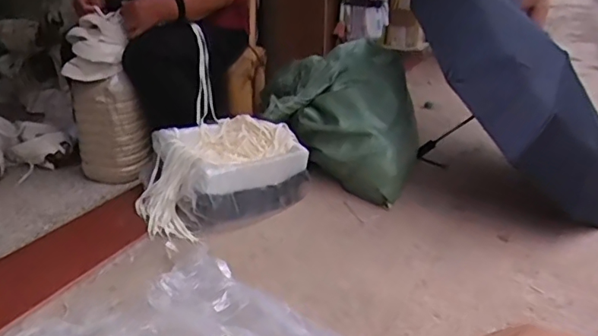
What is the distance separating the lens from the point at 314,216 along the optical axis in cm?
142.0

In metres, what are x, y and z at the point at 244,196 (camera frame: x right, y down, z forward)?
(-0.135, 0.070, 1.315)

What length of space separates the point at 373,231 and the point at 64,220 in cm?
78.6

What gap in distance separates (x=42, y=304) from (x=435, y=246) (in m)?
0.924

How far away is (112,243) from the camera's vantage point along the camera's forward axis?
125.4 centimetres

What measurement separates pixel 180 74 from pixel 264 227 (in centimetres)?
49.7

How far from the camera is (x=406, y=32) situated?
2.819 meters

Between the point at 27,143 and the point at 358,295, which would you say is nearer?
the point at 358,295

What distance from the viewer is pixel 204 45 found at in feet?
4.881

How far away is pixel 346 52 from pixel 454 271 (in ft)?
2.693

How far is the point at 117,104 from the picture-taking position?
141.5cm

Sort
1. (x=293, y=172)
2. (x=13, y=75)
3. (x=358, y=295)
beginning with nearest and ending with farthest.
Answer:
1. (x=358, y=295)
2. (x=293, y=172)
3. (x=13, y=75)

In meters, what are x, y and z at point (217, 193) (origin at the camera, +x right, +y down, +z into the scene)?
(-0.194, 0.061, 1.277)

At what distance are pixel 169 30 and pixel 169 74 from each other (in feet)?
0.387

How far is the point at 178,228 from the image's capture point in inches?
51.13

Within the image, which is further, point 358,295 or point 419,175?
point 419,175

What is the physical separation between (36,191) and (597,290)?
1488 mm

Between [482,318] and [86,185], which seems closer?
[482,318]

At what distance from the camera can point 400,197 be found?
1546 mm

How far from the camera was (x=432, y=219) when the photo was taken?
5.013ft

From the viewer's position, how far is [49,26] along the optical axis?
2118 mm

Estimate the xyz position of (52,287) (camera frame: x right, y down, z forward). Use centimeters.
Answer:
(-50.5, 24.6, 110.1)

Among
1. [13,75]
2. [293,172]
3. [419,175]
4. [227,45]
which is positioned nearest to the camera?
[293,172]
